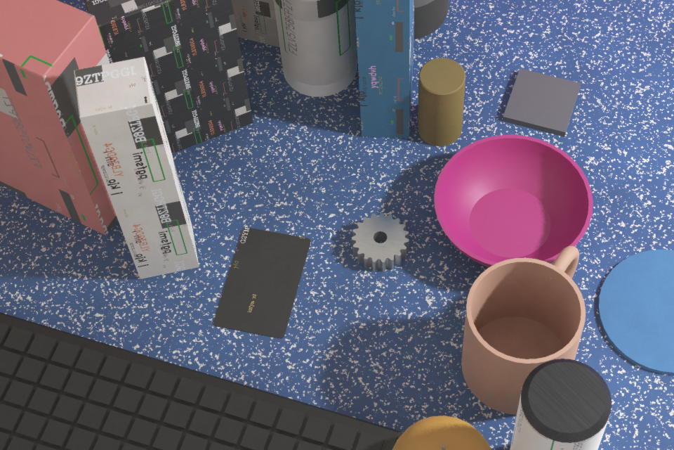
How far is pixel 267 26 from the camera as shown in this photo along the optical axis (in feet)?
3.394

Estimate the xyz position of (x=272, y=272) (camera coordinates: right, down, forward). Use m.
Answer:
(-0.049, 0.036, 0.942)

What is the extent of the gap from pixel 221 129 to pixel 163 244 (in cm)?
13.4

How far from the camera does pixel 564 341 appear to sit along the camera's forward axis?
890 millimetres

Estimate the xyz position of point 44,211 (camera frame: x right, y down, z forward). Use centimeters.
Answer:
(-22.8, -1.1, 98.1)

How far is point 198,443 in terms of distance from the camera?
2.815 ft

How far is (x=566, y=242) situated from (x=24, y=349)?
0.400m

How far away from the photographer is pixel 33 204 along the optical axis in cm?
98.5

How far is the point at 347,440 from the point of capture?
854mm

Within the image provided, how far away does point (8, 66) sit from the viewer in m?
0.811

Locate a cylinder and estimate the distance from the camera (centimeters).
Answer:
[441,101], 94.4 centimeters

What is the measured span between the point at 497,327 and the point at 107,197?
1.000ft

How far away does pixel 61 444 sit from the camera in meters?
0.862

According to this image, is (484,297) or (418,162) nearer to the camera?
(484,297)

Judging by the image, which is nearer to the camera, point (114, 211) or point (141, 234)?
point (141, 234)

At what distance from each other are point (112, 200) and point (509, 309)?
290mm

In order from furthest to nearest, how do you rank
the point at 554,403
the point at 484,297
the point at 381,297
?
the point at 381,297, the point at 484,297, the point at 554,403

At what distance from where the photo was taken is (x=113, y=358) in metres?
0.894

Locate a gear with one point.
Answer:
(385, 249)
